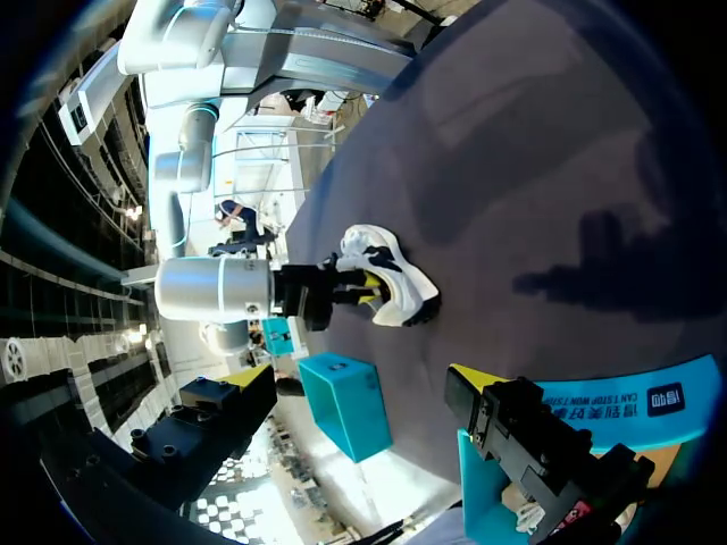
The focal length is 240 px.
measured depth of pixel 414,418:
52.5 centimetres.
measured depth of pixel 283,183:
332.8 centimetres.
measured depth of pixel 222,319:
31.5 centimetres.
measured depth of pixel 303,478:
627.8 centimetres.
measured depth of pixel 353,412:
59.3 centimetres.
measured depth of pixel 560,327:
23.4 centimetres.
